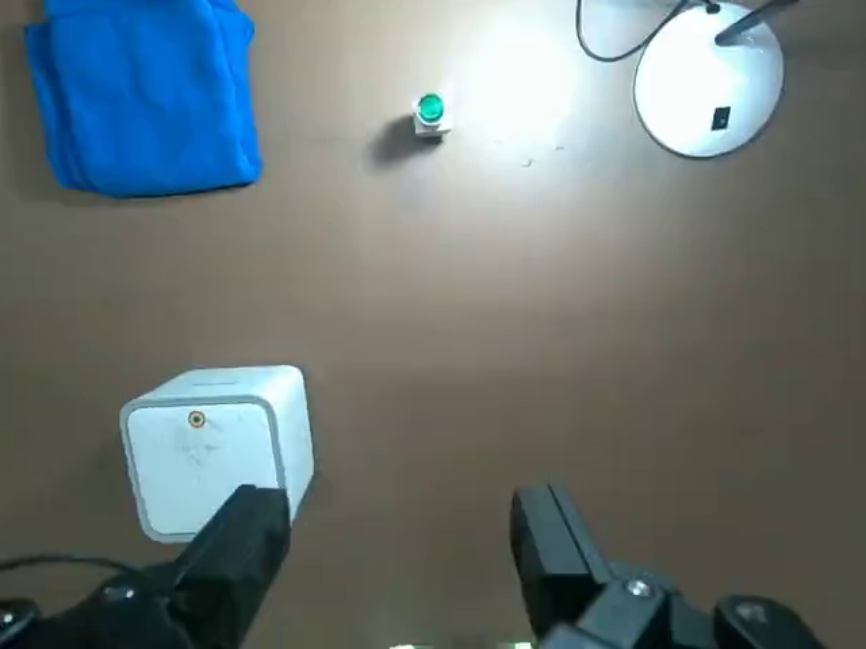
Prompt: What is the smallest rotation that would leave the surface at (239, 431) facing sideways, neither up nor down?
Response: 90°

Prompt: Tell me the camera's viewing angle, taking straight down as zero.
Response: 12°

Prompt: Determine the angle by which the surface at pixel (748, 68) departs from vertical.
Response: 84°

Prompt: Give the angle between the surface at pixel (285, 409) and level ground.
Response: 90°

